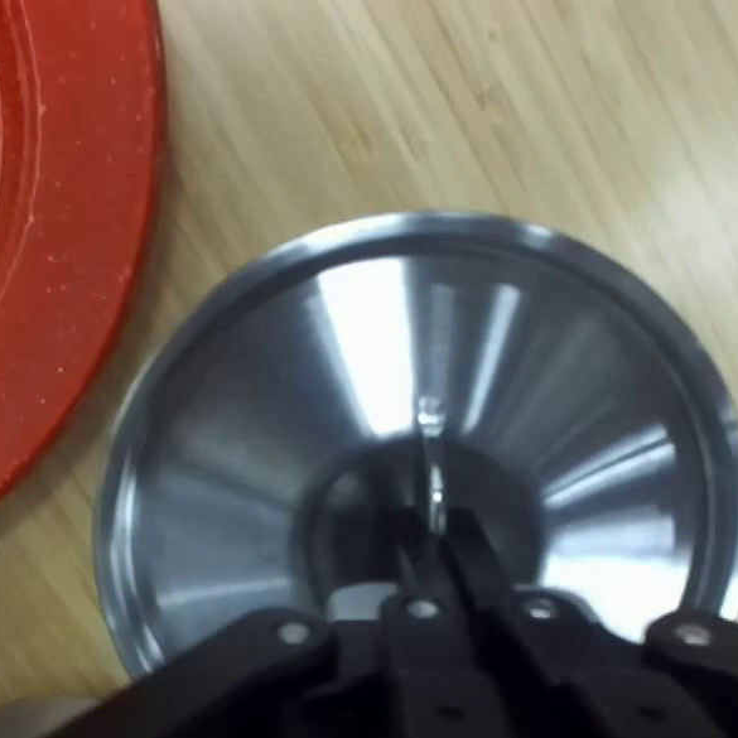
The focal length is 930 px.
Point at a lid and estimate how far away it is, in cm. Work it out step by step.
Pixel: (444, 329)
Opposite edges: (111, 454), (733, 410)
Size in the image = √((733 − 111)² + (454 − 410)²) = 624 px
True size ≈ 11.0 cm
Depth = focal length × true size / size in the image = 930 × 11.0 / 624 = 16.4 cm
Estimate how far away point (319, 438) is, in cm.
16.3
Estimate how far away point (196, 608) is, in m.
0.17
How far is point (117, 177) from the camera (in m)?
0.22
